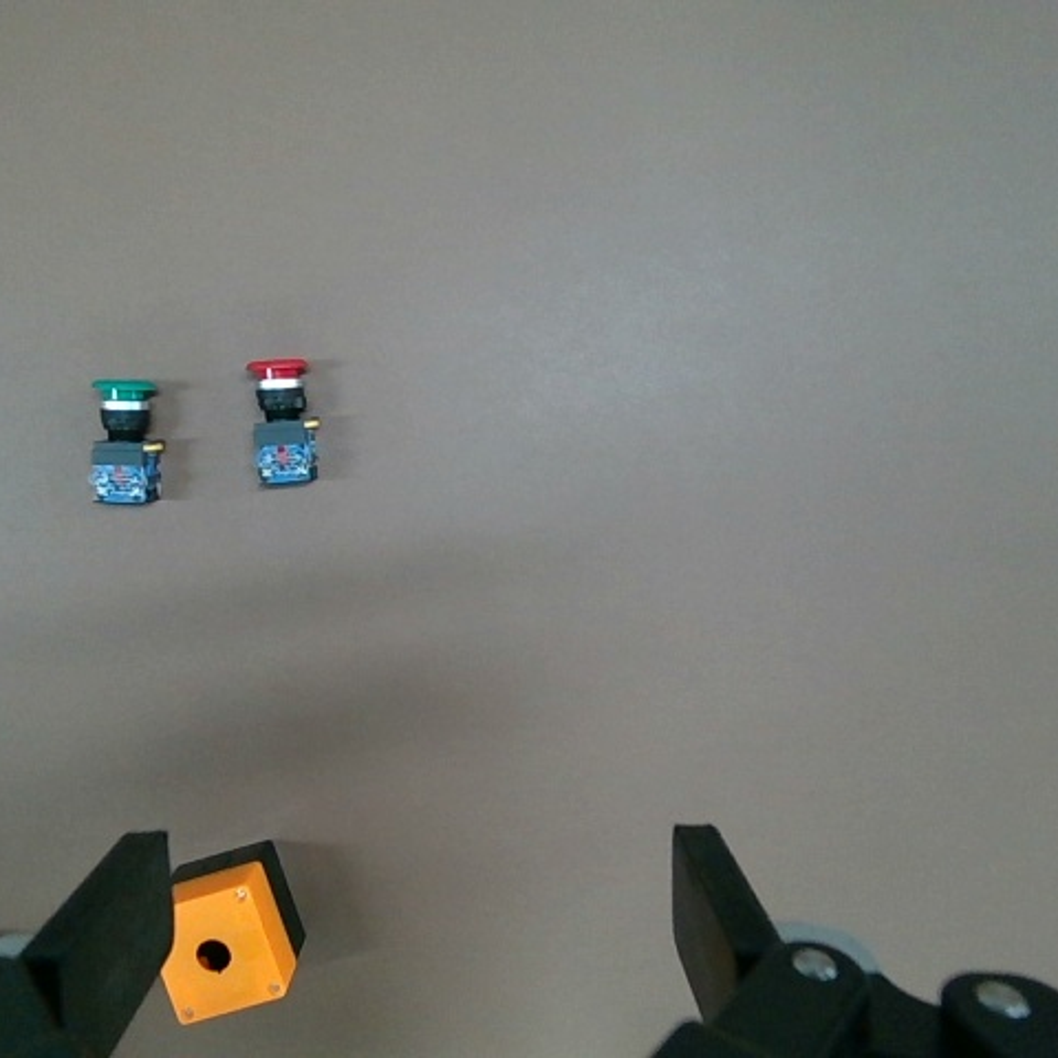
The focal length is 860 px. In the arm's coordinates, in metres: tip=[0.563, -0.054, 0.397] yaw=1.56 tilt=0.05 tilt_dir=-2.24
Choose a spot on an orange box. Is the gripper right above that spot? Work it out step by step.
Orange box: at (241, 935)
Spot straight below the gripper: (480, 569)
Offset right in the image ≈ -0.151 m
Offset up in the image ≈ -0.222 m
Image right, in the arm's axes = (cos(yaw), sin(yaw)) = (cos(1.56), sin(1.56)) = (0.011, 1.000)
Image up, in the arm's axes = (-sin(yaw), cos(yaw)) = (-1.000, 0.011)
Move = offset right × image right + offset up × image up = -0.151 × (0.011, 1.000) + (-0.222) × (-1.000, 0.011) = (0.220, -0.153) m
Goal = tip + move = (0.563, -0.054) + (0.220, -0.153) = (0.783, -0.207) m
Distance to move = √(0.220² + (-0.153)²) = 0.268 m
Lined up (within 0.02 m)? 0.268 ≥ 0.02, so no
